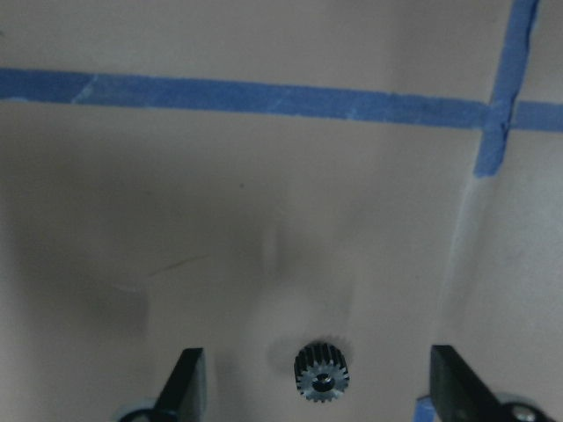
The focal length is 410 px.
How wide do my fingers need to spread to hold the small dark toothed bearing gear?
About 2.1cm.

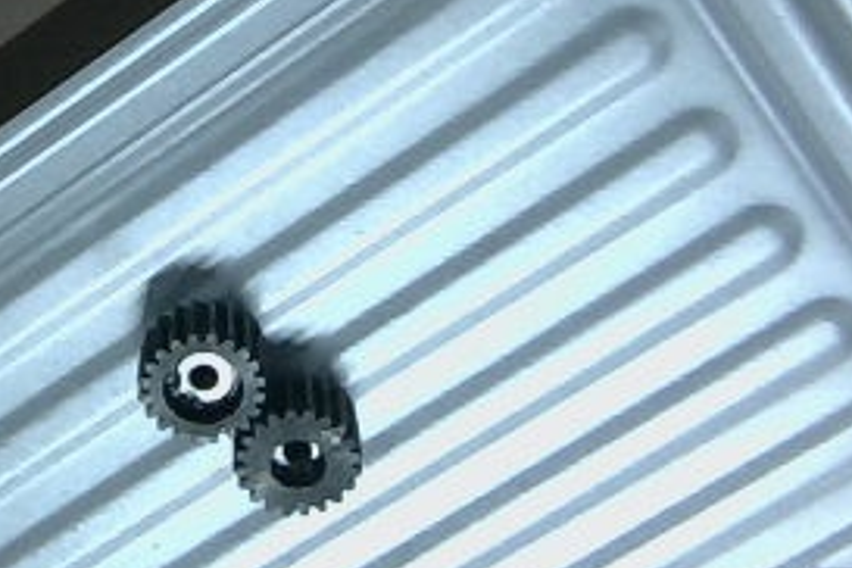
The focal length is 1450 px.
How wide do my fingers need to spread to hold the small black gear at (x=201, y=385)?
About 1.9cm.

